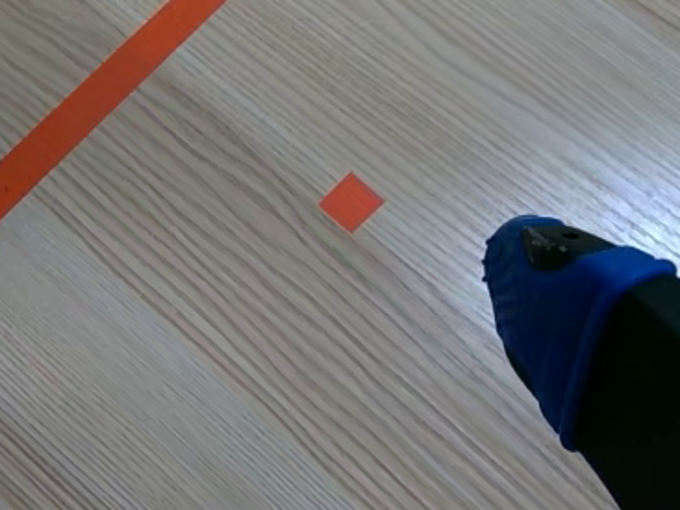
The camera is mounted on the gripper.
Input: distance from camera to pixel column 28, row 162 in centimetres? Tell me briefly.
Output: The estimated depth of pixel column 28, row 162 from the camera is 30.2 centimetres.
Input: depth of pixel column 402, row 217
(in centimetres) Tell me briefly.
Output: In this image, the depth of pixel column 402, row 217 is roughly 30.4 centimetres.
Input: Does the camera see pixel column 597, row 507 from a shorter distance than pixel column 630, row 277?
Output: no
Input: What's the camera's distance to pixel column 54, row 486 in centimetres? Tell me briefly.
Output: Measured from the camera, pixel column 54, row 486 is 27.1 centimetres away.
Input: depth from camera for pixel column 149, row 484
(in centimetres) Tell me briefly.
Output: In camera coordinates, pixel column 149, row 484 has a depth of 27.3 centimetres.
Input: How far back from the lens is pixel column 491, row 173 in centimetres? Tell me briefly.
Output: Pixel column 491, row 173 appears at a camera distance of 31.0 centimetres.
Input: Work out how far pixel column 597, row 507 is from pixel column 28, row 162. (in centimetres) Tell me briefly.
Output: The real-world distance between pixel column 597, row 507 and pixel column 28, row 162 is approximately 26.6 centimetres.
